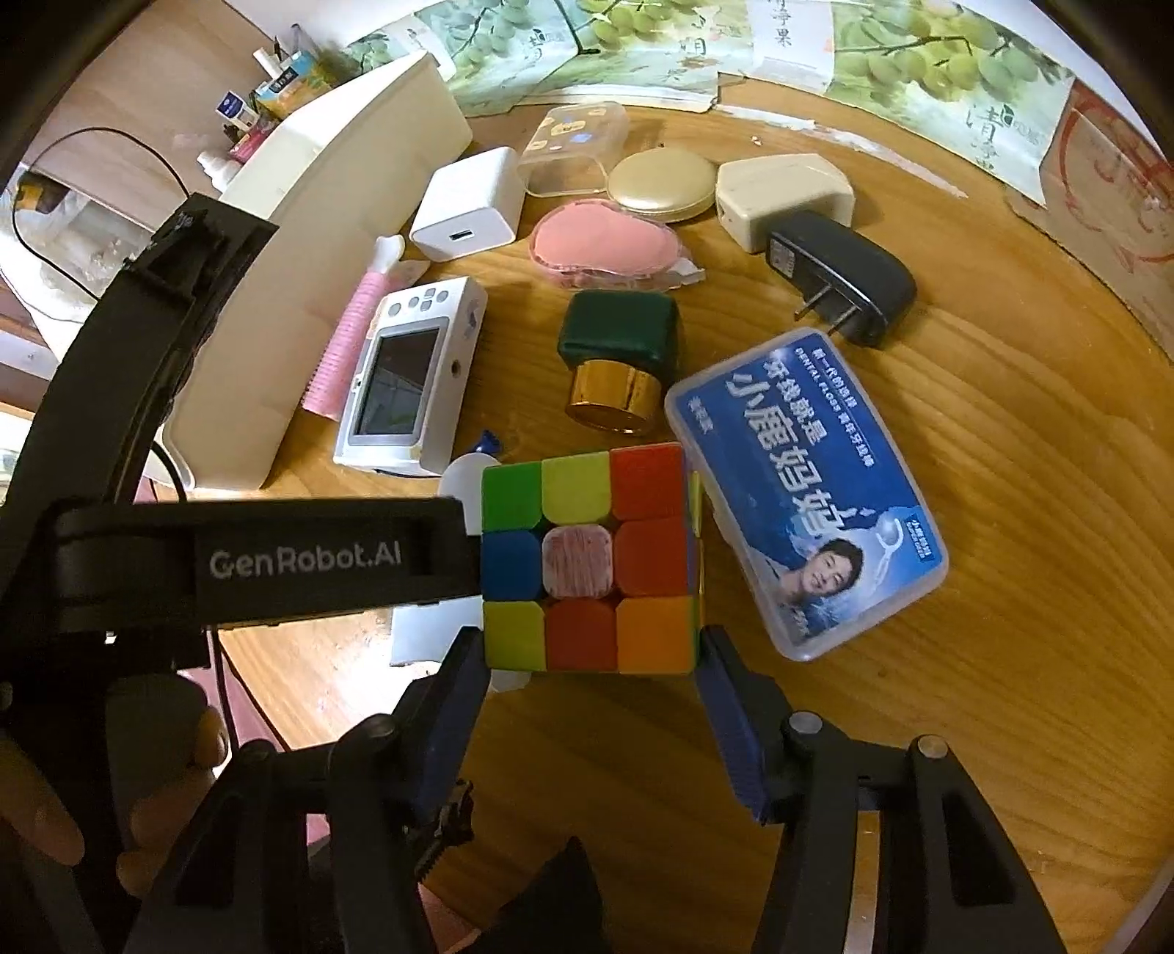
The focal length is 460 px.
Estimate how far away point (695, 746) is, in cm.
14.5
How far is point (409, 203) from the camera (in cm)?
22.1
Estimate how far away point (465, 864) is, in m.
0.163
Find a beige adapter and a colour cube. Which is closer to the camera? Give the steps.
Beige adapter: pixel (760, 190), depth: about 14.1 cm
Colour cube: pixel (588, 541), depth: about 10.8 cm
Depths: 10.8 < 14.1
Closer: colour cube
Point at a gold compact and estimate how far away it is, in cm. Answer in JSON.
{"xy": [666, 183], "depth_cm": 16.3}
